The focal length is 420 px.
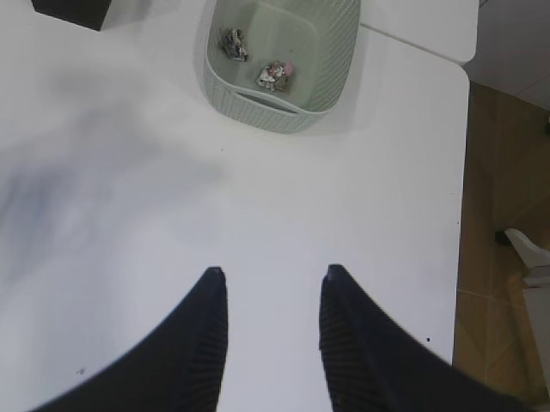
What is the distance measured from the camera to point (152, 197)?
0.451m

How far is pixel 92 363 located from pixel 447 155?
482 millimetres

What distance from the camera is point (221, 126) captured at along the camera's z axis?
49.5cm

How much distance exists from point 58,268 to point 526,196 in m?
1.500

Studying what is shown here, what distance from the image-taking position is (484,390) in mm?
64

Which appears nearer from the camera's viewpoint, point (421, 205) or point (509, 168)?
point (421, 205)

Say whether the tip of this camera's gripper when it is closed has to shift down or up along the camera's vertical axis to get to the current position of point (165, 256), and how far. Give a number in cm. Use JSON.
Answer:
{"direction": "down", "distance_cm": 4.4}

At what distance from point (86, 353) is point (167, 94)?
28.2 centimetres

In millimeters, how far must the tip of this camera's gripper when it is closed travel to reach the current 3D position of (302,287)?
357

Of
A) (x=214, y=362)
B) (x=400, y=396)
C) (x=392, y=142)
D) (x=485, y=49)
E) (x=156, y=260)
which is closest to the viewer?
(x=400, y=396)

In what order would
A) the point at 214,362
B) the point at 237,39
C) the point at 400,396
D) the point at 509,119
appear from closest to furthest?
1. the point at 400,396
2. the point at 214,362
3. the point at 237,39
4. the point at 509,119

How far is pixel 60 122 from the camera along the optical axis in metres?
0.448

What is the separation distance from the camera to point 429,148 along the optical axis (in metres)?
0.563

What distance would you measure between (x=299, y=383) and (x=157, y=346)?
0.402m

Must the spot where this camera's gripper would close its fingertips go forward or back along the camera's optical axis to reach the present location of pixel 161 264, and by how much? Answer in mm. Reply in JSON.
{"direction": "forward", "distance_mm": 314}

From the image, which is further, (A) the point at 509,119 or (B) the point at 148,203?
(A) the point at 509,119

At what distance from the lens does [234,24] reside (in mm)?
532

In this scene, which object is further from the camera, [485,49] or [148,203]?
[485,49]

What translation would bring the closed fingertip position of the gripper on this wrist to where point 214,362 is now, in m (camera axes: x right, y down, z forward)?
(-0.013, 0.014, -0.023)

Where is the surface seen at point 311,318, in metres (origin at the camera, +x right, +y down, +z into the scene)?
(0.038, 0.140, 0.461)

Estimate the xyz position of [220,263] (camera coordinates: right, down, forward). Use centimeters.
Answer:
(-6.1, 7.9, 45.1)

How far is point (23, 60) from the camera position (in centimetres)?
45.6

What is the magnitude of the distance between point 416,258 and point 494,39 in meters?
1.131

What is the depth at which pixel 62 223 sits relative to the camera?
0.421 m

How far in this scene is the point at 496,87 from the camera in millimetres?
1554

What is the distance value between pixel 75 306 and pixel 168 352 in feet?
1.245

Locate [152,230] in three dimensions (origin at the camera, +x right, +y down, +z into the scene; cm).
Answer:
(-13.0, 4.3, 44.2)
